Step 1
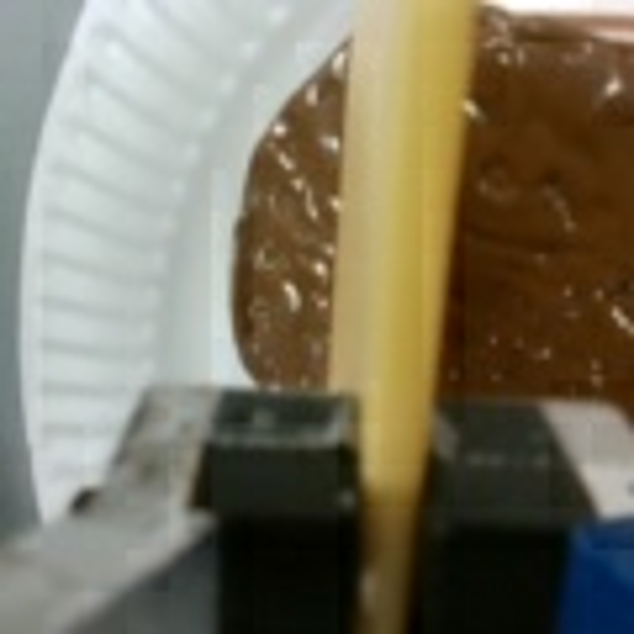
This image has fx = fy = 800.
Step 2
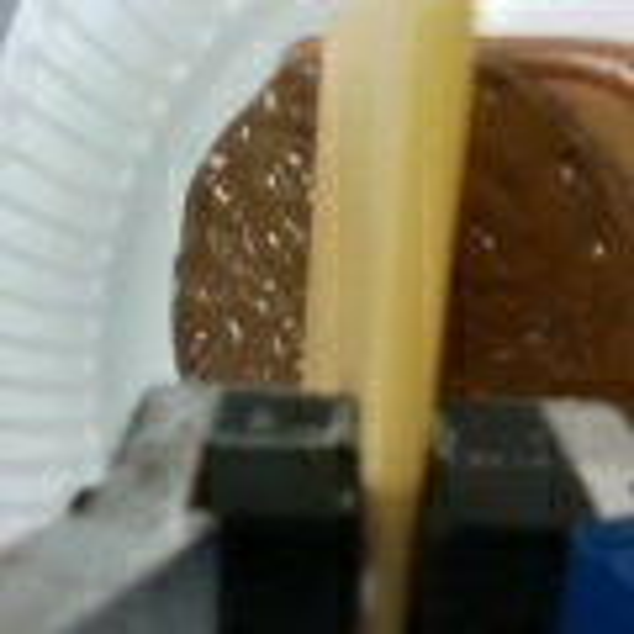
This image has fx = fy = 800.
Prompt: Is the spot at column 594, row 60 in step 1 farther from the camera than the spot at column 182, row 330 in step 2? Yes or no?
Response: no

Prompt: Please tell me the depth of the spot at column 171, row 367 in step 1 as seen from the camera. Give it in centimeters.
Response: 16.2

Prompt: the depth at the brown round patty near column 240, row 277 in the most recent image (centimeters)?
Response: 12.3

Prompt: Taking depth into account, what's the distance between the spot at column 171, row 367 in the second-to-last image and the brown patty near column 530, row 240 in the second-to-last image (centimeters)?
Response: 8.6

